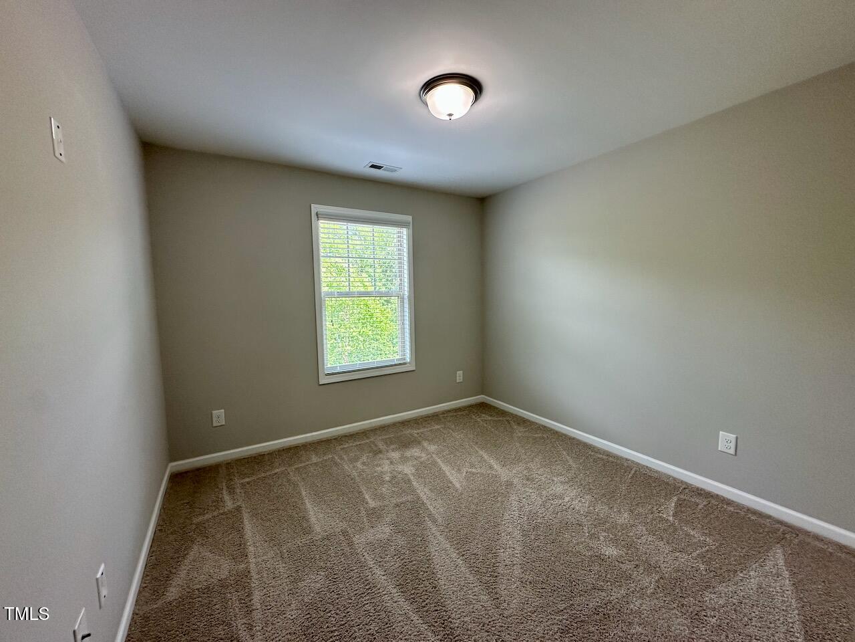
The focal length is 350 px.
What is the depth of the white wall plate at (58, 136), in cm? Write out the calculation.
Endpoints: (55, 118), (59, 161)
Physical size: about 12.9 cm
Size in the image = sqrt((59 - 55)^2 + (161 - 118)^2) = 43 px
Distance = focal length * physical size / size in the image = 350 * 12.9 / 43 = 105.0 cm
